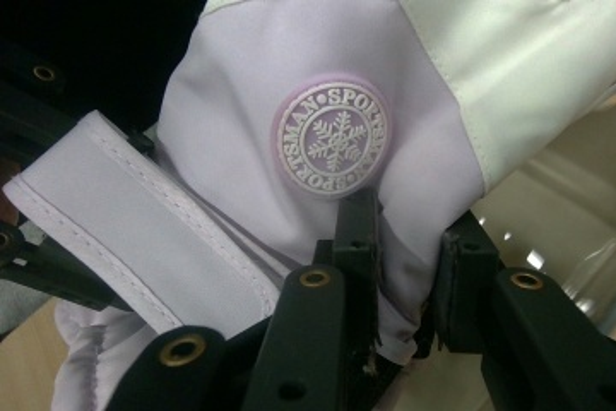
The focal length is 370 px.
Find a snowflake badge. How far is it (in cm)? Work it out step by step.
Location: (331, 124)
Endpoints: (278, 157), (387, 121)
Span in the image = sqrt((387 - 278)^2 + (157 - 121)^2) = 115 px
Physical span ≈ 2.6 cm
Distance from the camera = focal length * physical span / span in the image = 370 * 2.6 / 115 = 8.4 cm
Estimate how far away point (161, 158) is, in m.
0.087
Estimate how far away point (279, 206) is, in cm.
8.8
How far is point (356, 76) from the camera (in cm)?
8.0
